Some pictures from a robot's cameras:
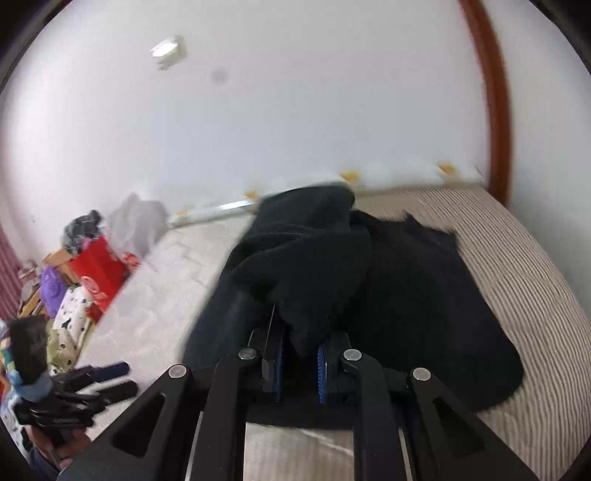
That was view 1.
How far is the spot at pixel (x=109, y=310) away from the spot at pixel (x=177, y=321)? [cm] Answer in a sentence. The distance is about 26.3 cm.
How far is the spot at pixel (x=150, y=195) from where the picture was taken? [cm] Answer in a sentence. The camera is 63.8 cm from the spot at pixel (x=150, y=195).
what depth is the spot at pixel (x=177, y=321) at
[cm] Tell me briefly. 32.8 cm from the camera.
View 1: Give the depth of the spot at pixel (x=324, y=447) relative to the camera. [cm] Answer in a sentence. I'd say 15.1 cm.
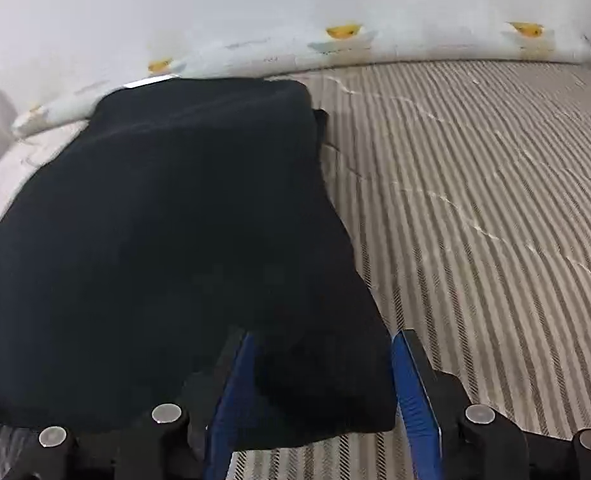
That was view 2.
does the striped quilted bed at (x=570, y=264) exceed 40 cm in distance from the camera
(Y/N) N
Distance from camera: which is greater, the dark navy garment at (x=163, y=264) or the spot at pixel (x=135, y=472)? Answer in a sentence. That's the dark navy garment at (x=163, y=264).
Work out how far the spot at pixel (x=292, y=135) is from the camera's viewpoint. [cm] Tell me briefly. About 23.6 cm.
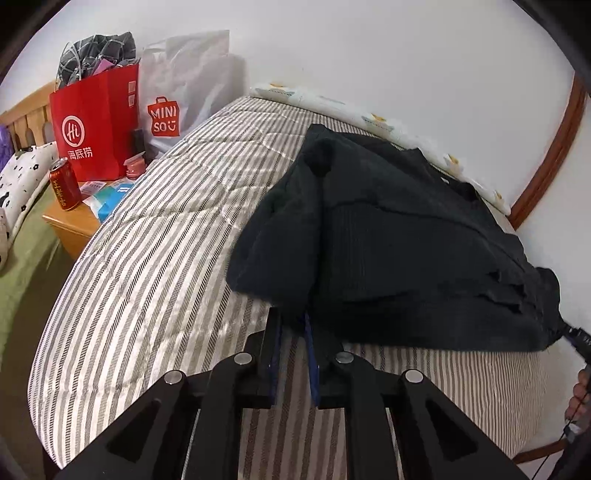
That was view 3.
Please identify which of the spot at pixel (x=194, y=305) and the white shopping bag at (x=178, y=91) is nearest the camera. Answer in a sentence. The spot at pixel (x=194, y=305) is closest.
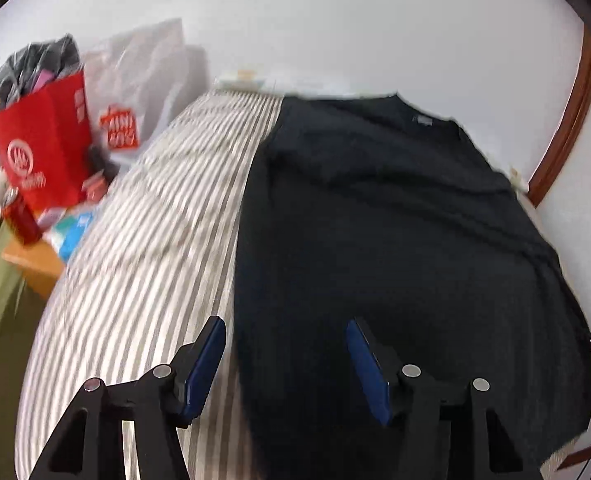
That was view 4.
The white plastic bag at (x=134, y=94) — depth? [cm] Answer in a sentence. It's roughly 32.9 cm from the lens.
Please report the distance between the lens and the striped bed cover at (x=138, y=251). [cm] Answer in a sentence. I'd say 16.1 cm.
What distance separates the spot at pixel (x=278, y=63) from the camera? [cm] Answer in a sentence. I'd say 42.4 cm.
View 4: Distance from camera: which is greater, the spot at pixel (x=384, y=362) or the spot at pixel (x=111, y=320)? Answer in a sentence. The spot at pixel (x=111, y=320) is deeper.
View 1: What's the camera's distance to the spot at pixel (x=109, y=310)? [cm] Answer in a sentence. That's 39.4 cm.
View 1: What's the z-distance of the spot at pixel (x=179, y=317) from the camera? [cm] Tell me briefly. 33.4 cm.
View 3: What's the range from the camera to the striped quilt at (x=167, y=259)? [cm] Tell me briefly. Estimated at 14.3 cm.
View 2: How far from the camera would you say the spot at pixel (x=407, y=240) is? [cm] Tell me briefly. Maybe 24.7 cm.
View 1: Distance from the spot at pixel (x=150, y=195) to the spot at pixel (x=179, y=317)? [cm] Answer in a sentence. They're about 52.7 cm apart.
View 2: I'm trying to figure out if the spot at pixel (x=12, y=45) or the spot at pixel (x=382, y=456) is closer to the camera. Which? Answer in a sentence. The spot at pixel (x=382, y=456) is the nearer one.
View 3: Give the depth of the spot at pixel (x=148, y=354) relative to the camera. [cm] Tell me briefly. Around 10.2 cm.
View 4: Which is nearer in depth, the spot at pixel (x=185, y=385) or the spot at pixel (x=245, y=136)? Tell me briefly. The spot at pixel (x=185, y=385).
